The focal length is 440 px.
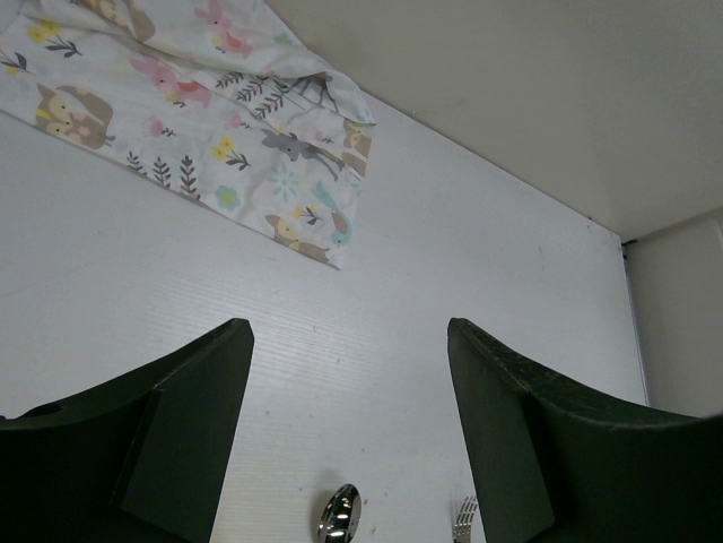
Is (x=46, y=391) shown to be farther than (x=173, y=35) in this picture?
No

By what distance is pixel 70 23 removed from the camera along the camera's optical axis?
389mm

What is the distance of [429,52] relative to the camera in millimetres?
526

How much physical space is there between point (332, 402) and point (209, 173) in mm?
252

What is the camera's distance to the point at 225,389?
0.397ft

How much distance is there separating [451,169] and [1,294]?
52.7 centimetres

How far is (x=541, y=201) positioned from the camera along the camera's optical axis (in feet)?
2.453

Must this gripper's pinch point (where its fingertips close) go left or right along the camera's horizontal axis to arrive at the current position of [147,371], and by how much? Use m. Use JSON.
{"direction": "left", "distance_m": 0.042}

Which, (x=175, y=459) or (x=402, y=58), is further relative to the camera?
(x=402, y=58)

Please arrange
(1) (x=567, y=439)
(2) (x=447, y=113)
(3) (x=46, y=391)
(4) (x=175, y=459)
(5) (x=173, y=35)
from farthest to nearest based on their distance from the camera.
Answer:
1. (2) (x=447, y=113)
2. (5) (x=173, y=35)
3. (3) (x=46, y=391)
4. (4) (x=175, y=459)
5. (1) (x=567, y=439)

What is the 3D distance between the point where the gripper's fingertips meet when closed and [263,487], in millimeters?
288

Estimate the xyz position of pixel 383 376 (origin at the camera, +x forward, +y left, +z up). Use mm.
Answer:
(472, -20, -105)

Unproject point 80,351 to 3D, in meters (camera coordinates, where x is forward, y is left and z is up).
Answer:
(0.329, 0.214, -0.055)

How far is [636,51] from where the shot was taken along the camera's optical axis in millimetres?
507

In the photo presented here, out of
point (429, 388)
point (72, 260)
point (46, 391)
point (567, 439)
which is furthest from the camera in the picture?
point (429, 388)

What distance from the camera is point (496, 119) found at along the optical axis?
61.7 cm

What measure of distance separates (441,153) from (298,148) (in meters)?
0.232

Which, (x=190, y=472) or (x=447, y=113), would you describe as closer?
(x=190, y=472)

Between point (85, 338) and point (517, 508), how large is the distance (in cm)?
34.8

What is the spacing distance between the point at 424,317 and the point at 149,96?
1.206 ft

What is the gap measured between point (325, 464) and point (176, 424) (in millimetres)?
350

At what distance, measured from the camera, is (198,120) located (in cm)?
43.6

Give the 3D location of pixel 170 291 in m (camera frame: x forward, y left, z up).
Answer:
(0.377, 0.167, -0.011)

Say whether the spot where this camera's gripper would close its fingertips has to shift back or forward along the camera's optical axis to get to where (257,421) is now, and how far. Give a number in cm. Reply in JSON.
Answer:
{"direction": "forward", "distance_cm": 23.7}

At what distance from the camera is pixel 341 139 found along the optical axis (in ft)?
1.747

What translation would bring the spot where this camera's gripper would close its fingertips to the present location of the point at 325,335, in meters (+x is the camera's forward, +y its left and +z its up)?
(0.298, 0.033, -0.042)

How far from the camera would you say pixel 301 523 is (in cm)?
38.3
